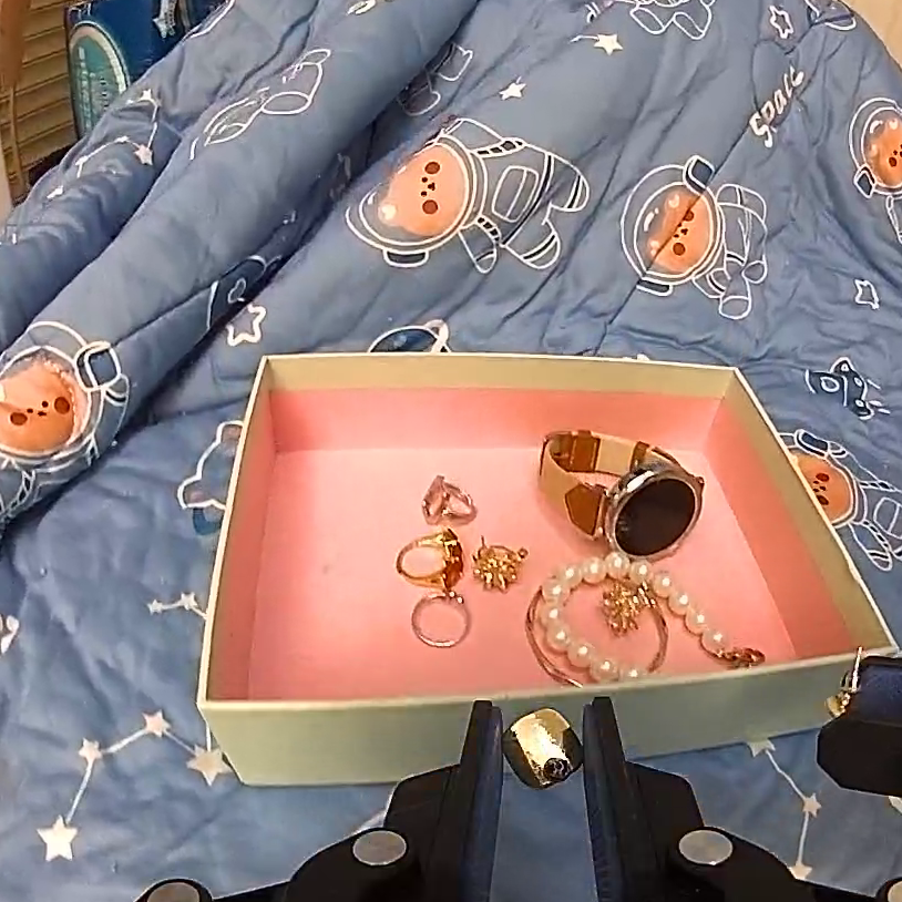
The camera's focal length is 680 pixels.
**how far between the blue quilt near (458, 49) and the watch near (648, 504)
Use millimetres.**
295 mm.

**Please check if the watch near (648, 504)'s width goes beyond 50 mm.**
Yep.

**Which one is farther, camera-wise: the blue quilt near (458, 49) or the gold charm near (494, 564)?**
The blue quilt.

